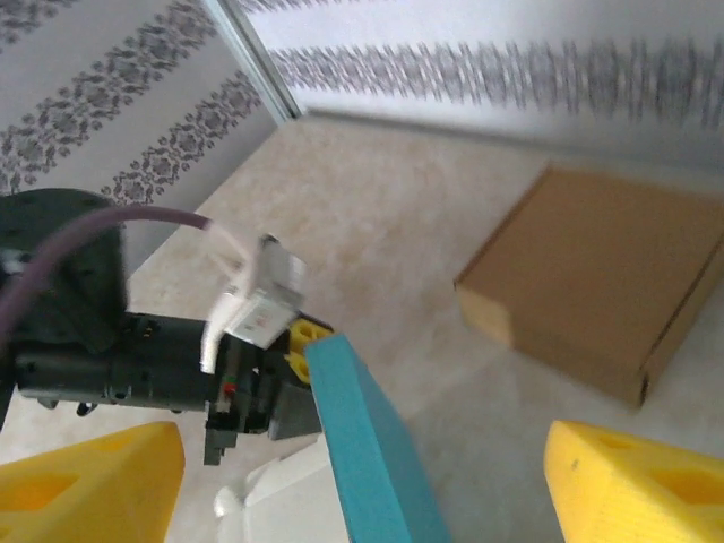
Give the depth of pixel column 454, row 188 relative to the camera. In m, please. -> Around 0.513 metres.
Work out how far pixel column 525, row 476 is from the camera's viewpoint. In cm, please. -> It's about 30.6 centimetres away.
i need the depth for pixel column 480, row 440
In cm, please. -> 33.3 centimetres or so.
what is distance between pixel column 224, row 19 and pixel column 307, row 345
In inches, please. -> 26.4 inches or so.
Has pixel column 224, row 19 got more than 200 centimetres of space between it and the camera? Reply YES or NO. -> NO
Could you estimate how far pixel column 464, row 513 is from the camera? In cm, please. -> 30.8 centimetres, roughly.
